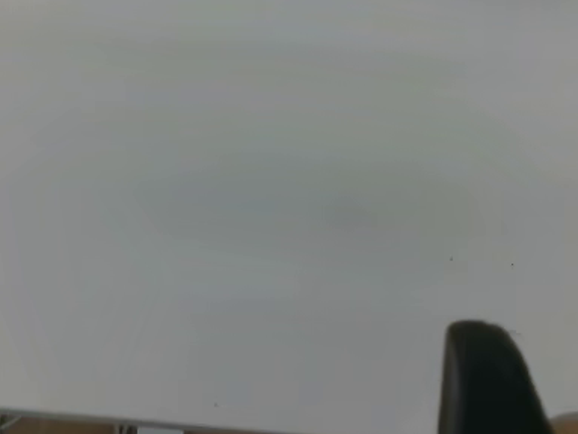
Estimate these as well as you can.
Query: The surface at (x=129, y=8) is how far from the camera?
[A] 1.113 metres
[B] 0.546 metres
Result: [B]
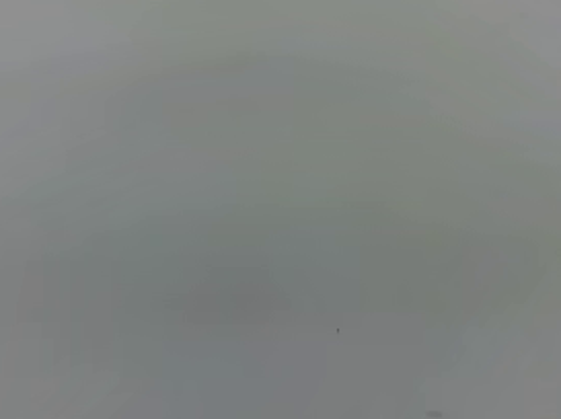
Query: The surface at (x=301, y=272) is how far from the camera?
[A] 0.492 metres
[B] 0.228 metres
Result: [A]
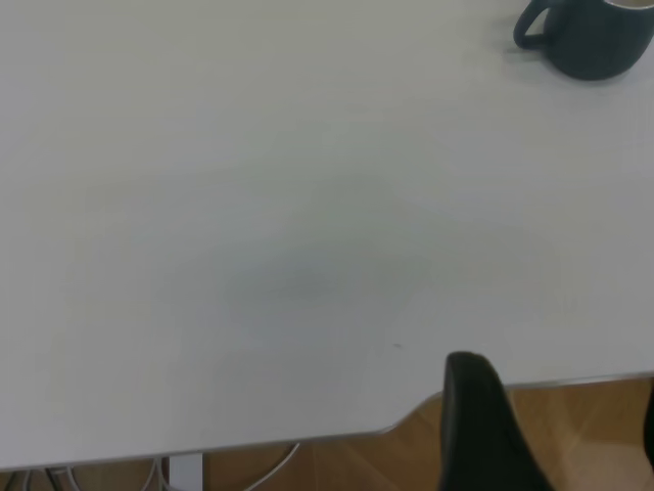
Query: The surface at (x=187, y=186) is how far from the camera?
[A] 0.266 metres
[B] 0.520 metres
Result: [B]
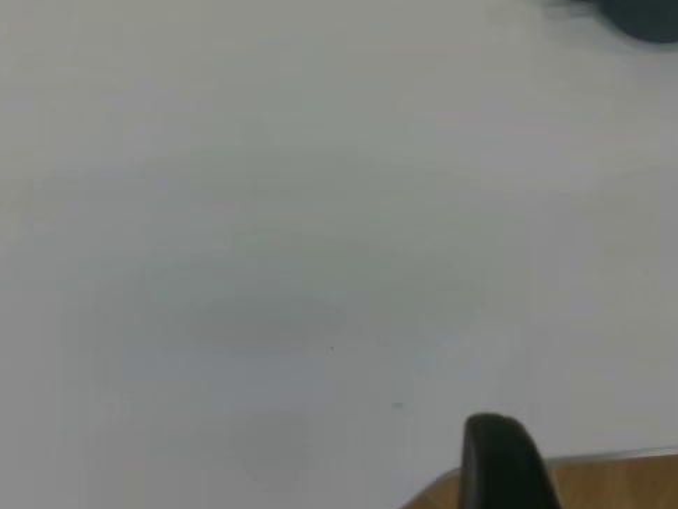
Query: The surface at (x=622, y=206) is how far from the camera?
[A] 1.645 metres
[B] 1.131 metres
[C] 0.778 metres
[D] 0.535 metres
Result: [D]
